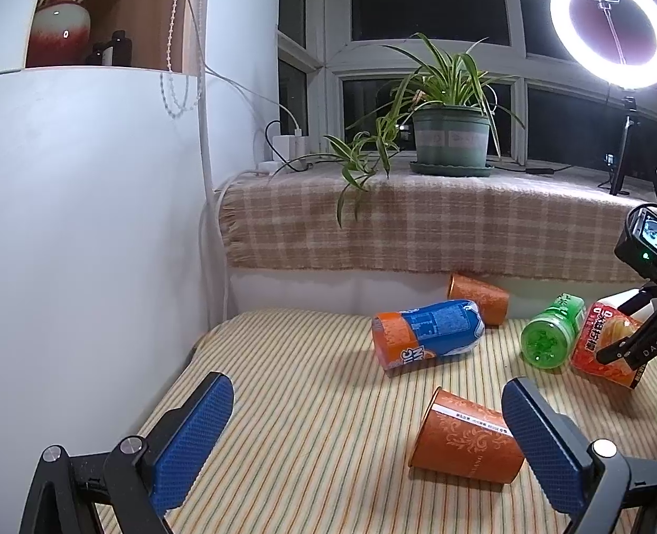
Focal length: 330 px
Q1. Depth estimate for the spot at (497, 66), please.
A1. about 85.6 cm

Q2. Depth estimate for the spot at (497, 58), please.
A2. about 84.6 cm

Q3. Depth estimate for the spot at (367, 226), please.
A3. about 44.6 cm

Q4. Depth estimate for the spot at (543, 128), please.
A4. about 91.1 cm

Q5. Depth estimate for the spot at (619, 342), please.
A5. about 21.6 cm

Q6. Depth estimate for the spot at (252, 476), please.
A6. about 22.8 cm

